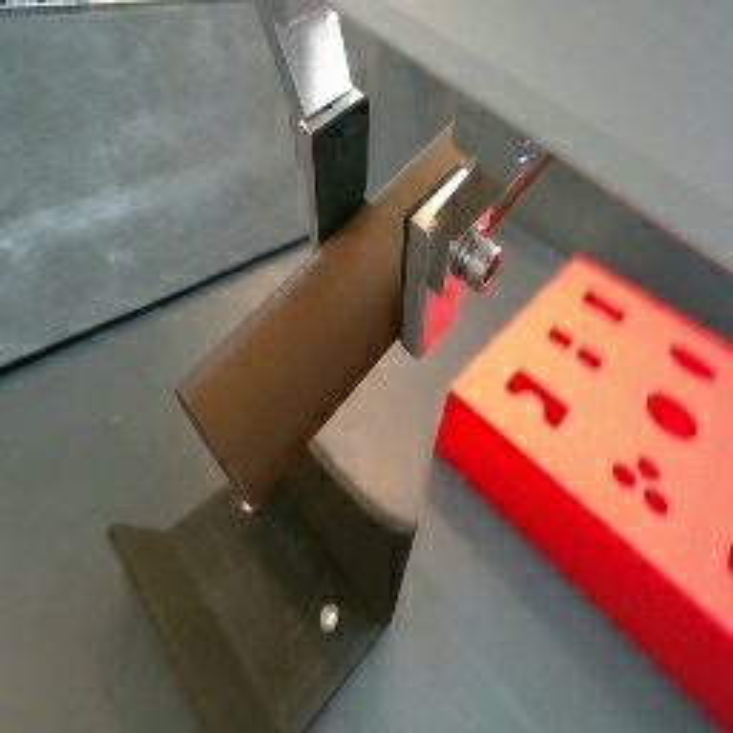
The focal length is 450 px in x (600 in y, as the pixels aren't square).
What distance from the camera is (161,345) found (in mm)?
371

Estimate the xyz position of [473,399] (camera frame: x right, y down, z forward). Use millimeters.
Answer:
(79, 17, 306)

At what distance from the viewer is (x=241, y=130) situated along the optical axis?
460 mm

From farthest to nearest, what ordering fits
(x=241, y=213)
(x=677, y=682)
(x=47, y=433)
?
(x=241, y=213) > (x=47, y=433) > (x=677, y=682)

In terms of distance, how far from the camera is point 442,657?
0.253 metres

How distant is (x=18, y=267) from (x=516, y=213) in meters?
0.525

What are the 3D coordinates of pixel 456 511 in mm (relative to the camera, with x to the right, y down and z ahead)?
(69, 76, 313)

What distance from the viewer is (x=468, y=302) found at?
46.4 centimetres

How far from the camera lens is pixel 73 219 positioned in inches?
14.34

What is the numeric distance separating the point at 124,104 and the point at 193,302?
0.475 feet

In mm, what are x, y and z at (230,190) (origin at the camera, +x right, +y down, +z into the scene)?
(-127, -132, 444)

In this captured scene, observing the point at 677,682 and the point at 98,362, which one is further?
the point at 98,362

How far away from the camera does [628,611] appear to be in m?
0.267

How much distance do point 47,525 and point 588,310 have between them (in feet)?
1.391

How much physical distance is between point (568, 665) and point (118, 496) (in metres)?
0.287

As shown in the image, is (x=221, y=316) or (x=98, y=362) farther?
(x=221, y=316)

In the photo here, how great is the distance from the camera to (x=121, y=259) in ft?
1.249

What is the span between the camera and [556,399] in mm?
318

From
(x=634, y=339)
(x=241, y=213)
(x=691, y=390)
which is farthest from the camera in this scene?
(x=241, y=213)

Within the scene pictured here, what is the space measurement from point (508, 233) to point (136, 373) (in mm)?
443

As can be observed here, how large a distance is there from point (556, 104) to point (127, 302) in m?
0.386

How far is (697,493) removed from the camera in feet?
0.921

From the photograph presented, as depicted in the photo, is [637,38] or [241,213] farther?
[241,213]
